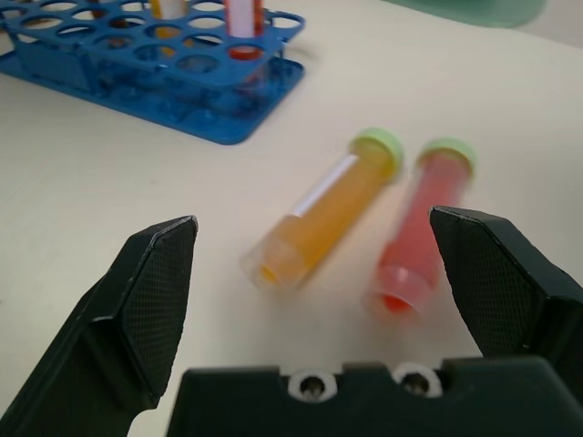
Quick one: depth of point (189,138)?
~10.3 inches
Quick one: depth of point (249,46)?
~10.4 inches
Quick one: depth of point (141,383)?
~2.6 inches
